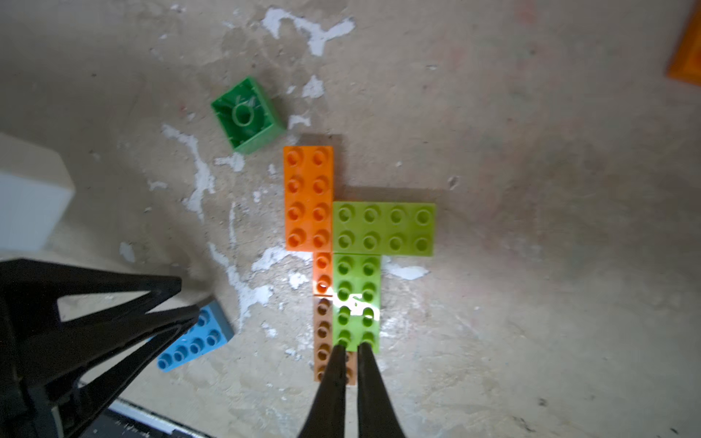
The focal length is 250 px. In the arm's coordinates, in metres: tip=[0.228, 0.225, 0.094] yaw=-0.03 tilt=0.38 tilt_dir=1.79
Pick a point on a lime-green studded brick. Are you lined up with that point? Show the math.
Lime-green studded brick: at (356, 288)
Going straight down, the gripper lands at: (360, 291)
Gap right in the picture ≈ -0.003 m
Gap up in the picture ≈ 0.001 m
Picture right, in the arm's axes = (cos(yaw), sin(yaw)) = (cos(-0.03), sin(-0.03)) = (1.000, -0.030)
Picture up, in the arm's axes = (-sin(yaw), cos(yaw)) = (0.030, 1.000)
Move = gap right × picture right + gap up × picture up = -0.003 × (1.000, -0.030) + 0.001 × (0.030, 1.000) = (-0.003, 0.001) m
New position = tip + move = (0.228, 0.225) + (-0.003, 0.001) = (0.225, 0.226) m
Length of the move = √((-0.003)² + 0.001²) = 0.003 m
Lined up (within 0.02 m)? 0.003 < 0.02, so yes
